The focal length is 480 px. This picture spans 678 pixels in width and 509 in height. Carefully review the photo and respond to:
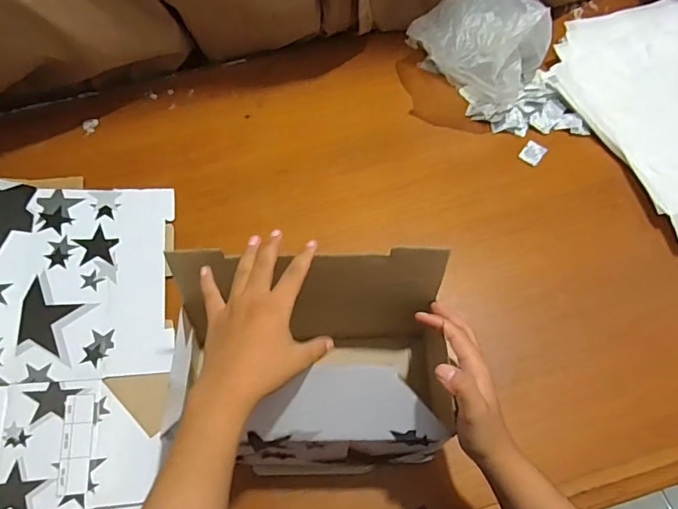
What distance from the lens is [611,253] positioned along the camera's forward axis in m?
0.641

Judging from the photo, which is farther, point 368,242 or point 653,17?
point 653,17

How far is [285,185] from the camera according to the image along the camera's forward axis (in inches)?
28.33

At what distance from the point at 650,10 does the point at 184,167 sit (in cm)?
77.0

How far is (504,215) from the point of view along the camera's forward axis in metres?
0.678

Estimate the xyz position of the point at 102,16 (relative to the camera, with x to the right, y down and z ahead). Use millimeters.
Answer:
(-307, -305, 633)

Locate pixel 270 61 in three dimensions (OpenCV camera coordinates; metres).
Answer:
(-0.115, -0.310, 0.808)

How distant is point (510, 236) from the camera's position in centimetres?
66.4

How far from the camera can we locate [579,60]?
832 millimetres

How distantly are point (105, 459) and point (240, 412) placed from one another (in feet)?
0.908

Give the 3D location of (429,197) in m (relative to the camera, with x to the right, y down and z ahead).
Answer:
(0.124, -0.077, 0.695)

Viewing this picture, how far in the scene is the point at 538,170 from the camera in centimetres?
71.5

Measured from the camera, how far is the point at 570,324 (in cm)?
60.7

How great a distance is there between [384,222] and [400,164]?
9.9cm

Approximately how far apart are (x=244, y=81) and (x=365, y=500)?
638 mm

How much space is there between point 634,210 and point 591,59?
0.295 meters

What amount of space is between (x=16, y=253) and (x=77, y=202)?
0.104 meters

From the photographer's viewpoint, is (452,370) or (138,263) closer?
(452,370)

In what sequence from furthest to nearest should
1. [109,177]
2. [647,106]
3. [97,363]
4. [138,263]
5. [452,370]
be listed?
[647,106]
[109,177]
[138,263]
[97,363]
[452,370]

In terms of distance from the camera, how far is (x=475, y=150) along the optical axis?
0.736m

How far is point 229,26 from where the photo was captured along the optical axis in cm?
72.7

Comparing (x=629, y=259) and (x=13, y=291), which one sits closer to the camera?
(x=13, y=291)

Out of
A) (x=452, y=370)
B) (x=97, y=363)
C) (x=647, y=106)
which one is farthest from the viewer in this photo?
(x=647, y=106)
